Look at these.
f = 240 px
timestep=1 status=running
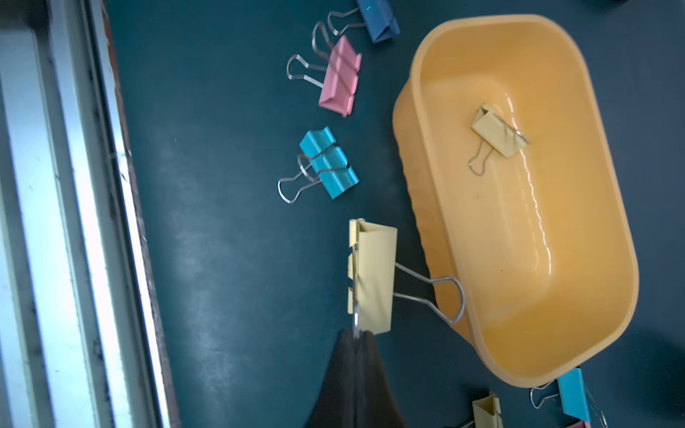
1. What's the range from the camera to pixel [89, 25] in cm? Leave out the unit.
17.3
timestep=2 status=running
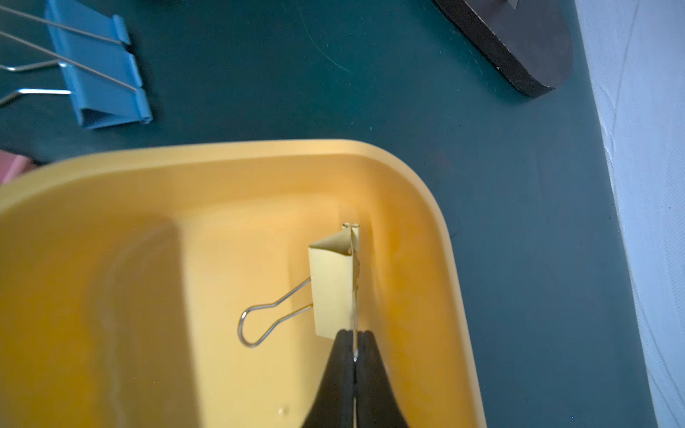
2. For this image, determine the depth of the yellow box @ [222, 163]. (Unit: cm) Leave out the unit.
9.1
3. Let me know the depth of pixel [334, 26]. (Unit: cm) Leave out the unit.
18.8
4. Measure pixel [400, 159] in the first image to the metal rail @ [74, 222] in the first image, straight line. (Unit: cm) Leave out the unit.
24.7
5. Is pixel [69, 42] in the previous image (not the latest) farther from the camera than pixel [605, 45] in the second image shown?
no
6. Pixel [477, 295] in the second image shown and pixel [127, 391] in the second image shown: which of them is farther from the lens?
pixel [477, 295] in the second image shown
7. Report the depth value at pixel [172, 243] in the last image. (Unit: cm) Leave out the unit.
12.7
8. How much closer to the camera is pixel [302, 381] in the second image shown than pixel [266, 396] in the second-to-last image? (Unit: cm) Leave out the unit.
3.6
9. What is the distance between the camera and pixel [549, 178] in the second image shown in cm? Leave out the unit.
28.2
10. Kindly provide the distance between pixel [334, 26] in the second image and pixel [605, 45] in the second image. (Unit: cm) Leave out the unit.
39.6
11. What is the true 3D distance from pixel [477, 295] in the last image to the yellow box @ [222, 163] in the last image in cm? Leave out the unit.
22.4
